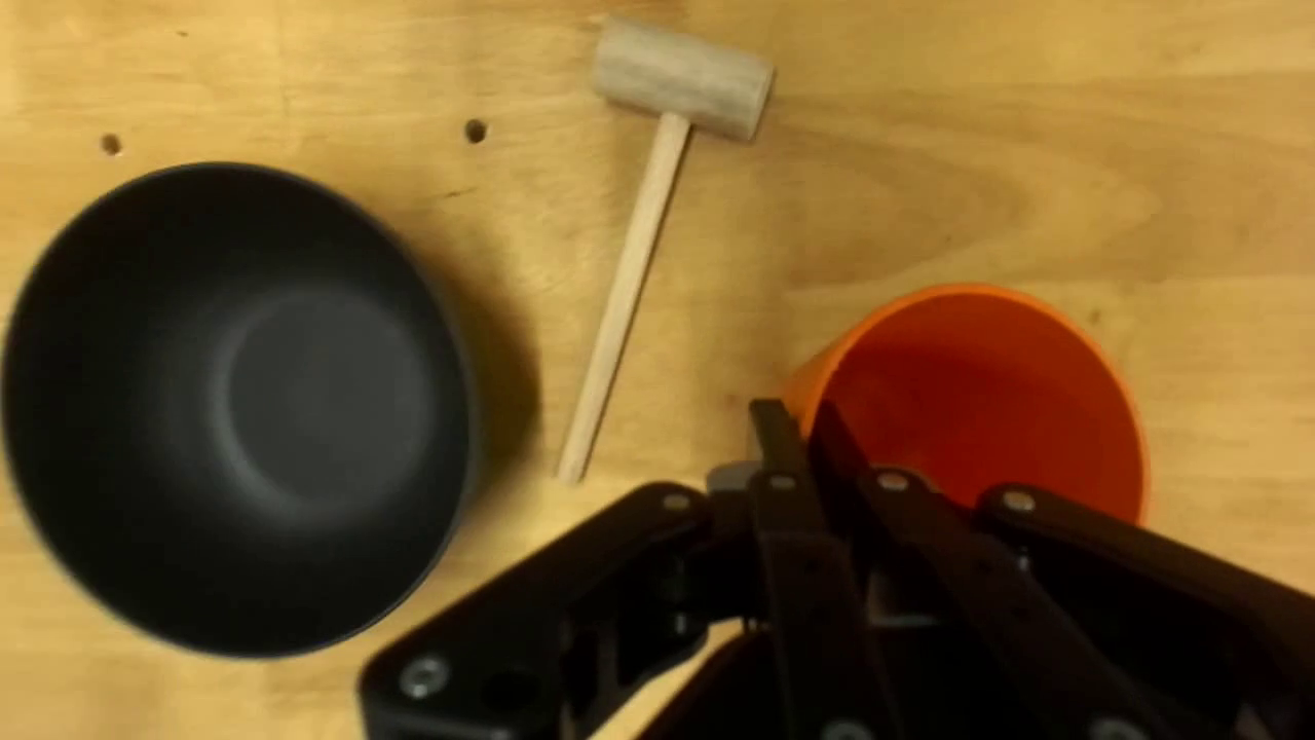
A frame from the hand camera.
Not the length, the width: how wide is the black bowl? Use centimetres. No need to be exact. Say it as you would aloud. Seventeen centimetres
What's the camera depth reading for the small wooden mallet? Use centimetres. No need to be exact. Say it as you would aloud. Twenty-seven centimetres
